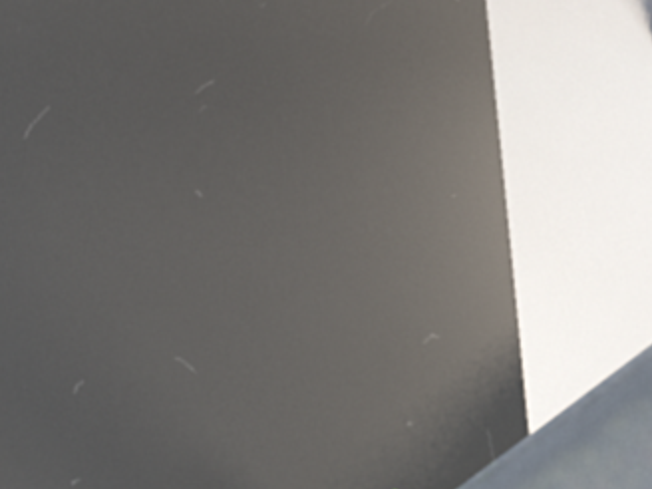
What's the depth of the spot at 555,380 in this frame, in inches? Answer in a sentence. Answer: Along the camera's viewing axis, the spot at 555,380 is 53.0 inches out.
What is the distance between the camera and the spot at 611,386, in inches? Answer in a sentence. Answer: The spot at 611,386 sits 11.1 inches from the camera.
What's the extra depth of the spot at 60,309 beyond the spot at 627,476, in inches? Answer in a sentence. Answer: Seen from the camera, the spot at 60,309 lies further off than the spot at 627,476 by about 12.5 inches.
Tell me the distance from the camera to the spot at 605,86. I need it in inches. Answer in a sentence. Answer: The camera is separated from the spot at 605,86 by 58.4 inches.
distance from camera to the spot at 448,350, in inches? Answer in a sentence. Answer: The distance from the camera to the spot at 448,350 is 23.6 inches.
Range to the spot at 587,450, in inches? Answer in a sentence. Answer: By my estimate, the spot at 587,450 is 11.1 inches from the camera.
